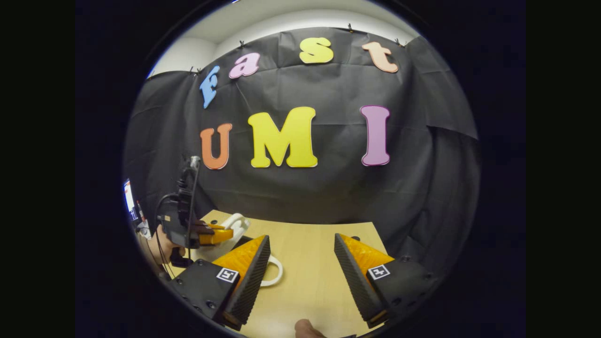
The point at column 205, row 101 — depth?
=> 777 mm or so.
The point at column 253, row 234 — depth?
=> 784 mm or so.
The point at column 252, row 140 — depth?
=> 777 mm or so.
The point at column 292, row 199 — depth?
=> 829 mm or so.
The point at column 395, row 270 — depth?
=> 67 mm or so.
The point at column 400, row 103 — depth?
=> 555 mm or so.
